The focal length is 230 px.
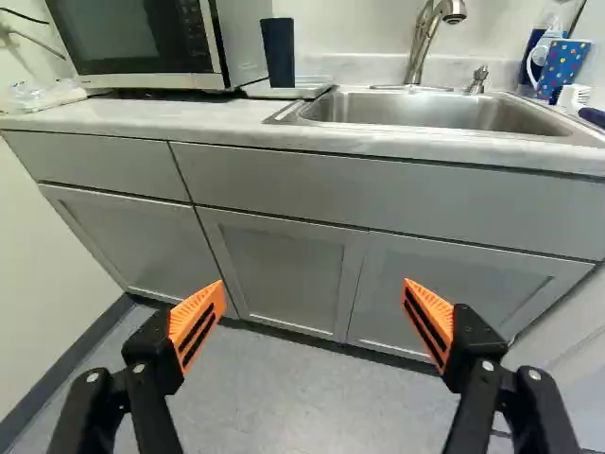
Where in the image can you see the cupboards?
(285, 274)

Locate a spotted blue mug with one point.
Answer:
[564, 64]

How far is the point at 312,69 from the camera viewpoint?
32.32 inches

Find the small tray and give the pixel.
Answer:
(304, 92)

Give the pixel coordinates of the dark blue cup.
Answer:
[279,48]

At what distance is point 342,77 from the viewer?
81.0 cm

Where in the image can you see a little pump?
(477, 82)

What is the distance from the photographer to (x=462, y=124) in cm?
68.0

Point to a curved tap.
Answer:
(424,40)

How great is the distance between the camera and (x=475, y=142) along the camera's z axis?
0.34m

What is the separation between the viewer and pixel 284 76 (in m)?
0.63
